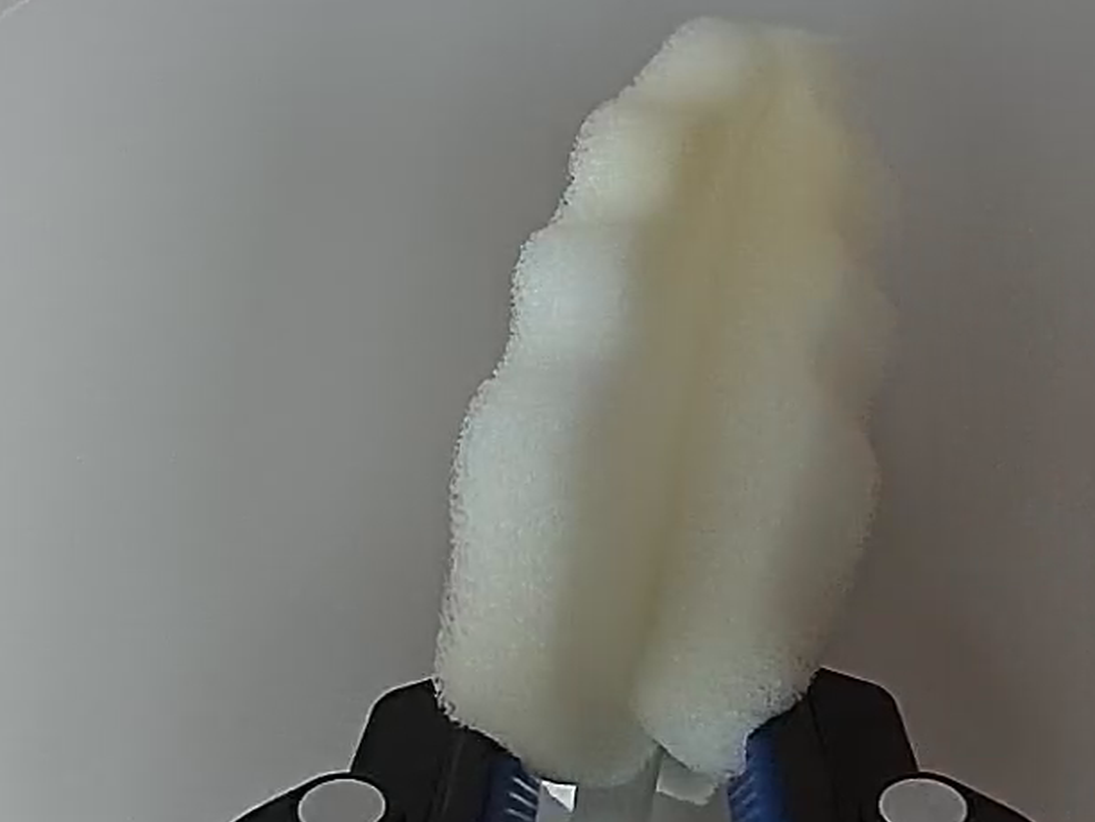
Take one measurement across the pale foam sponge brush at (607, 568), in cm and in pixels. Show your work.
Actual size ≈ 3.3 cm
Edge pixels: (453, 518), (825, 640)
Apparent size = sqrt((825 - 453)^2 + (640 - 518)^2) = 391 px
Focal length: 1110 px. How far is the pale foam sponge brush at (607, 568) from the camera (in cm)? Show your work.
Distance = focal length * actual size / apparent size = 1110 * 3.3 / 391 = 9.4 cm
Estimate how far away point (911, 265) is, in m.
0.179
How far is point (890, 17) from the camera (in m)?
0.221
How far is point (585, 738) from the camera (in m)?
0.084
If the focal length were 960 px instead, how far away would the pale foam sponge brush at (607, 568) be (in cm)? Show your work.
Distance = focal length * actual size / apparent size = 960 * 3.3 / 391 = 8.1 cm
